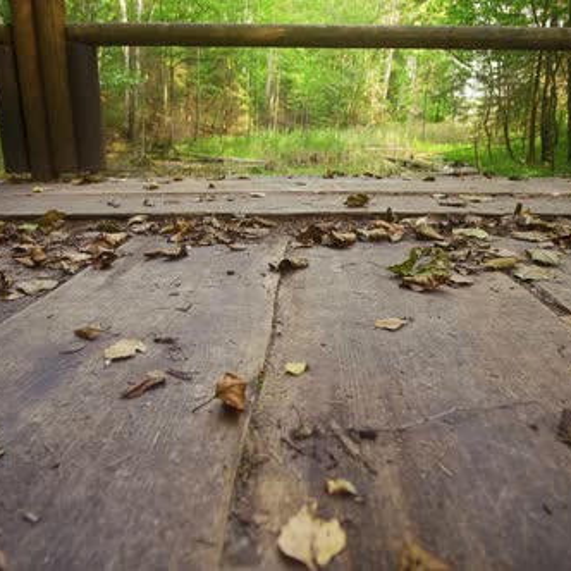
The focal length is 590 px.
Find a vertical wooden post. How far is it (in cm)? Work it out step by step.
Position in the image: (86, 107)
Endpoints: (79, 43), (93, 171)
Apparent size = sqrt((93 - 79)^2 + (171 - 43)^2) = 129 px
Actual size: about 63.5 cm
Distance = focal length * actual size / apparent size = 590 * 63.5 / 129 = 290.4 cm
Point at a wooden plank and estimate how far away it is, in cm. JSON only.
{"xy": [392, 38], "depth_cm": 283.9}
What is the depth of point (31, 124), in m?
2.869
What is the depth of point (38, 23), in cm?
275.5
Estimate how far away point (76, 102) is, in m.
2.912
